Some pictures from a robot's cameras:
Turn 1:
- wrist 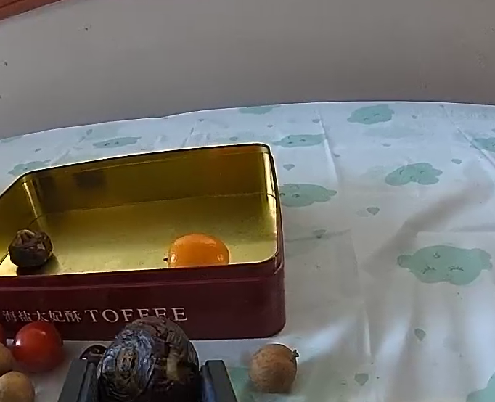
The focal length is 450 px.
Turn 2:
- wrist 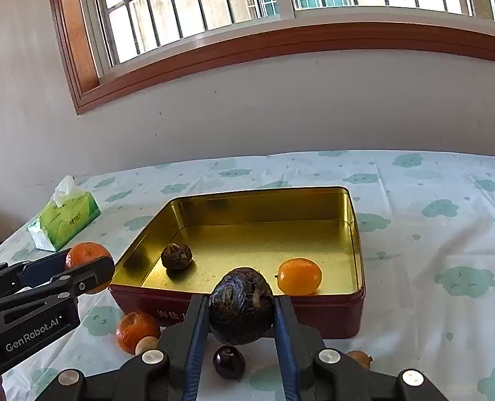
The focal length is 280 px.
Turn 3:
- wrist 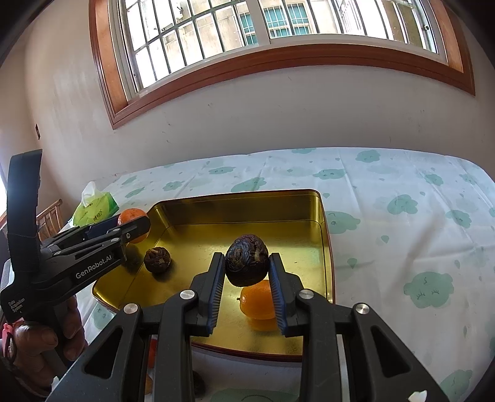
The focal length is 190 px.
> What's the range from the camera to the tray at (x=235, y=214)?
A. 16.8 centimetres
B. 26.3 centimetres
B
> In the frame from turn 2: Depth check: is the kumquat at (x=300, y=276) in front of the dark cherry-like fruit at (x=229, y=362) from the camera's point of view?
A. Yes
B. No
B
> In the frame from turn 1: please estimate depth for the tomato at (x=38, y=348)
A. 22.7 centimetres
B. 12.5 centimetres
A
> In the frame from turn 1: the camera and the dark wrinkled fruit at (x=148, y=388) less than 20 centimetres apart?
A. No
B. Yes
B
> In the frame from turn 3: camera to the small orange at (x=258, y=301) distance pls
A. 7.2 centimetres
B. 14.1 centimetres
B
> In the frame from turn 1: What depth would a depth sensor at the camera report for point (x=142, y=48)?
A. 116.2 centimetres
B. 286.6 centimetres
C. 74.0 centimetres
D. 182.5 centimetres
C
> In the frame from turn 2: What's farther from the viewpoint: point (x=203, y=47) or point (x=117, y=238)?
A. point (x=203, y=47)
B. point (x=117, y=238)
A
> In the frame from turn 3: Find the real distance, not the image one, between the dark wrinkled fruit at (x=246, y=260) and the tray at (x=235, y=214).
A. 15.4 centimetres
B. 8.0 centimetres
A
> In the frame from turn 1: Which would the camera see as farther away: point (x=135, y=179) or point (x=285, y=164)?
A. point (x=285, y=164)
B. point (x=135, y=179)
A
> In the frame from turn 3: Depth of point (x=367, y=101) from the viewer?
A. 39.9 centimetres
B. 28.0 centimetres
A
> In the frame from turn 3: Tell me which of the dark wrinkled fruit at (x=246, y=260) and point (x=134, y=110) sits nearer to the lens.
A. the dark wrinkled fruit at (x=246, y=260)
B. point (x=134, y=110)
A
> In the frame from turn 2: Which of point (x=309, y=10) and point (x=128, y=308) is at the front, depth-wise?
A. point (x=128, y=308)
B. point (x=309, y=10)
A
